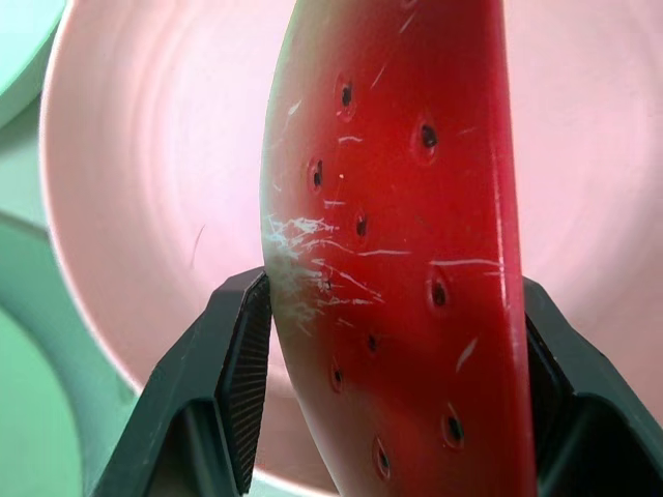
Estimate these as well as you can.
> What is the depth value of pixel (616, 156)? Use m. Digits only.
0.132
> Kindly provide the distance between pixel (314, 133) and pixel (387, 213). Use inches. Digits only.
0.9
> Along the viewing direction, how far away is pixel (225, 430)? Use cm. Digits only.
6.4
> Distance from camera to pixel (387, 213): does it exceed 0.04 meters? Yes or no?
Yes.
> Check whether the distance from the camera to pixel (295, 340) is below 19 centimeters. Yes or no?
Yes.
